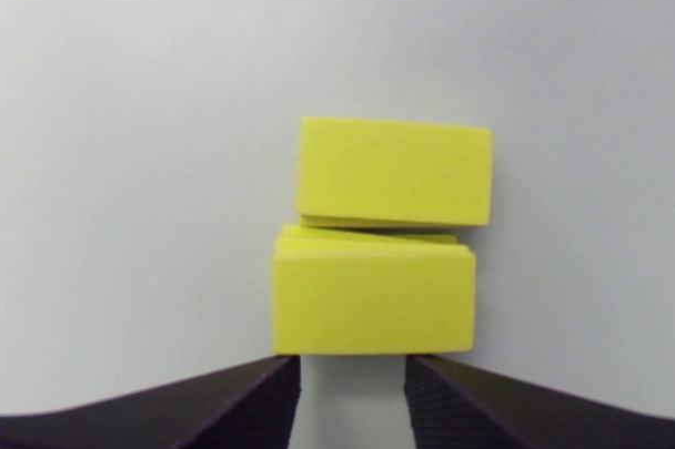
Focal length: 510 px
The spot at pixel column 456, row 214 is 17 mm above the tabletop.
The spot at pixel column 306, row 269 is 15 mm above the tabletop.
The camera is 123 mm above the tabletop.
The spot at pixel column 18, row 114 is 0 mm above the tabletop.
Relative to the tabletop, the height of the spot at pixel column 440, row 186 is 16 mm.
